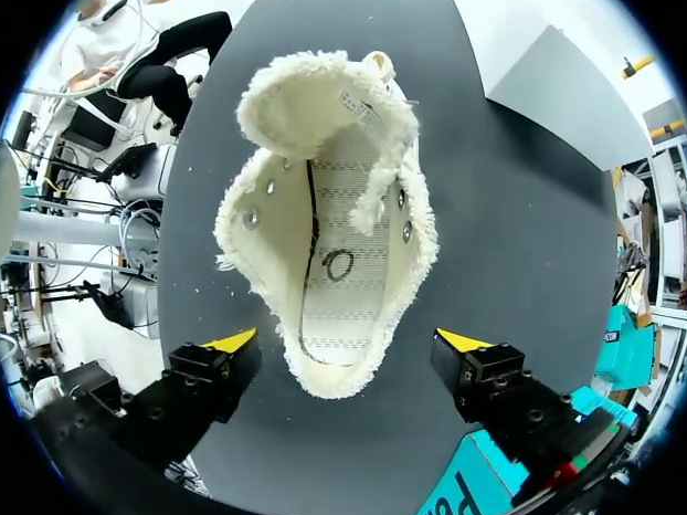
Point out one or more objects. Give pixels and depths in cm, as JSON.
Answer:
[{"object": "shoe", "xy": [326, 244], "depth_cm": 18.0}]

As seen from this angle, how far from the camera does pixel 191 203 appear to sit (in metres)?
0.192

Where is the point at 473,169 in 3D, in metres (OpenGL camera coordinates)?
(0.125, 0.084, -0.187)

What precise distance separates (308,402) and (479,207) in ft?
0.814

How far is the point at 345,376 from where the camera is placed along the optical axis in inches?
6.26

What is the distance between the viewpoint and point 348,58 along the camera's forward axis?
0.187 metres

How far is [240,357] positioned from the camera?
85mm

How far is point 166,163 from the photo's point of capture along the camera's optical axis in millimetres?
635

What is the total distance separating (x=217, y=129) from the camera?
19.1 cm

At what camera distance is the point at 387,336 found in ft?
0.436

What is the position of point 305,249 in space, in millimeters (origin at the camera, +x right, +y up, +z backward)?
(-28, 6, -168)

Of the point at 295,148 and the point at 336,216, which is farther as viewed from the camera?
the point at 336,216

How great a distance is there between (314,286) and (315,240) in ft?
0.118

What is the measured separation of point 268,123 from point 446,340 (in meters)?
0.112

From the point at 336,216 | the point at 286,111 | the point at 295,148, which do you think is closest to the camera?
the point at 286,111

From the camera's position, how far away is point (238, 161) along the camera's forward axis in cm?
19.1

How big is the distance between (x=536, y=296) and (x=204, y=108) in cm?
42.9

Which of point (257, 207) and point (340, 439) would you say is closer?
point (257, 207)
